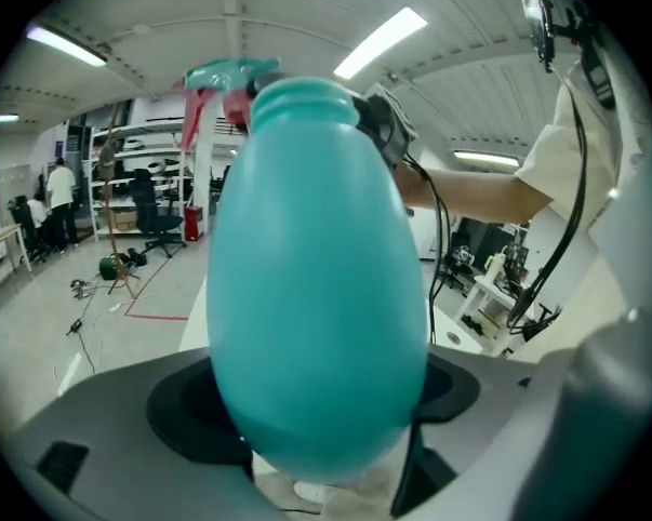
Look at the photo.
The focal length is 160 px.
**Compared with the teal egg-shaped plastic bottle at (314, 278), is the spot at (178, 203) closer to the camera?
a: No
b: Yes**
a

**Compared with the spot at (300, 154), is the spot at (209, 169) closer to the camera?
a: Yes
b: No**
b

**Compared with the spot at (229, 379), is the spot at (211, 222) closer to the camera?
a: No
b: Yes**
a

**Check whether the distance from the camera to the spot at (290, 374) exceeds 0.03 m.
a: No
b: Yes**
b

